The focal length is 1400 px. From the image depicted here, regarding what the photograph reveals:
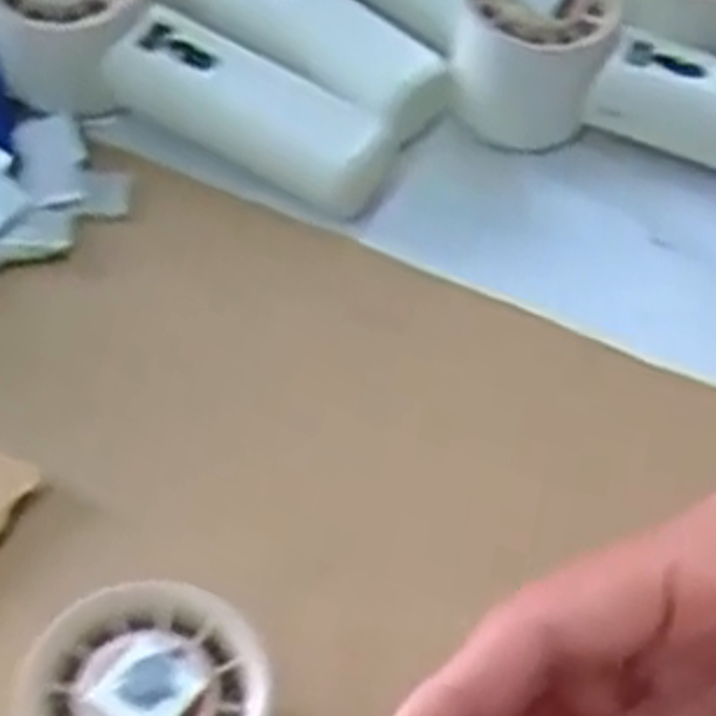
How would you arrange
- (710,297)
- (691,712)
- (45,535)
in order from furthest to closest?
(710,297)
(45,535)
(691,712)

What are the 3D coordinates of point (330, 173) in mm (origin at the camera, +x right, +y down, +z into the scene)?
(-9, -64, 495)

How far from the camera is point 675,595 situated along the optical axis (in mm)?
275

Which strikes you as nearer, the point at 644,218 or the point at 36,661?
the point at 36,661

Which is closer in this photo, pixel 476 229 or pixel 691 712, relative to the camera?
pixel 691 712

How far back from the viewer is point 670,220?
0.493 m

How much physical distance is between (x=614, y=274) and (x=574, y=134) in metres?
0.054

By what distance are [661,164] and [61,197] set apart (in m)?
0.214

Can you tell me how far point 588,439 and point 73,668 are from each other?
19.0 cm

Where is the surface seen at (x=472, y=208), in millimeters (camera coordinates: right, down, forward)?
(42, -54, 511)

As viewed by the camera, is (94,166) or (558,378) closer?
(558,378)

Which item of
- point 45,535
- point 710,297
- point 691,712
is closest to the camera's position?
point 691,712

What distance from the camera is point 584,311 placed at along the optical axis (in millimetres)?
509

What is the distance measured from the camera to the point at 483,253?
1.675ft

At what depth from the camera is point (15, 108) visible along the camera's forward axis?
541mm

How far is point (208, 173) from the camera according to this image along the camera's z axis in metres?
0.517

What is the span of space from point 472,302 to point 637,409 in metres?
0.069

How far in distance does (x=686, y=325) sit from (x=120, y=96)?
221 mm

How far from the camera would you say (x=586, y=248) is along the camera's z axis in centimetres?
50.2

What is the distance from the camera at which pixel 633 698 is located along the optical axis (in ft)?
1.022

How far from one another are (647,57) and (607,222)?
62mm

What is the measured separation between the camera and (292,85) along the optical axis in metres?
0.504

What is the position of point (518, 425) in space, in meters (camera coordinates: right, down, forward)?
(0.053, 0.022, 0.460)
